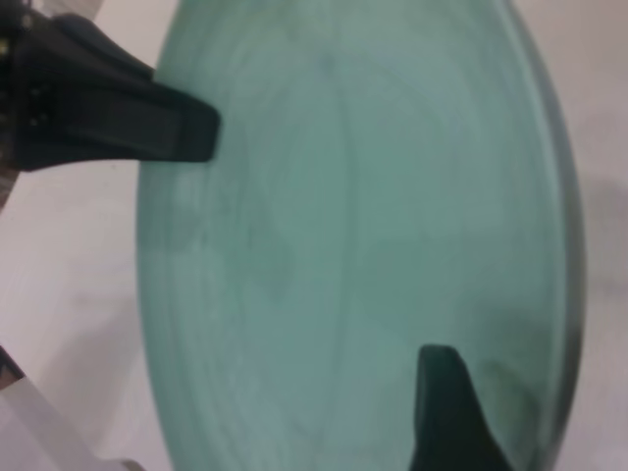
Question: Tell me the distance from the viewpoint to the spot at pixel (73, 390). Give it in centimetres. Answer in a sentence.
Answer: Relative to the camera, the spot at pixel (73, 390) sits at a depth of 53.3 cm.

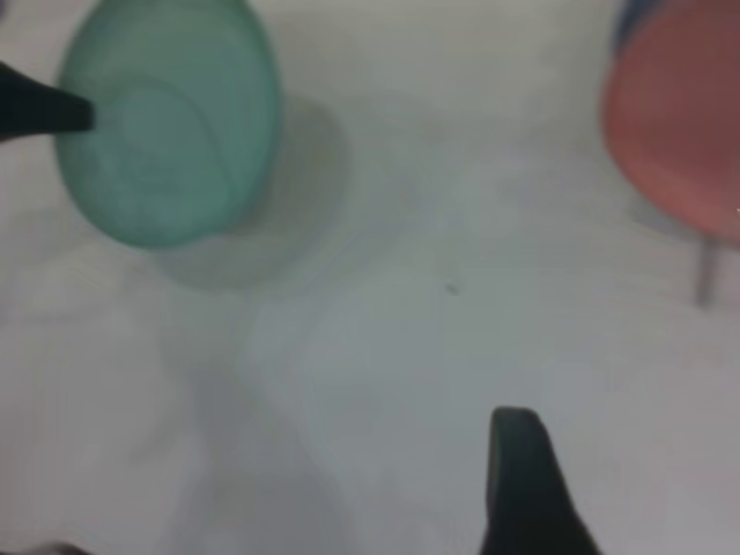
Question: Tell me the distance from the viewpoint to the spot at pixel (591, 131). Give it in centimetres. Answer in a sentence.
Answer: Relative to the camera, the spot at pixel (591, 131) sits at a depth of 49.6 cm.

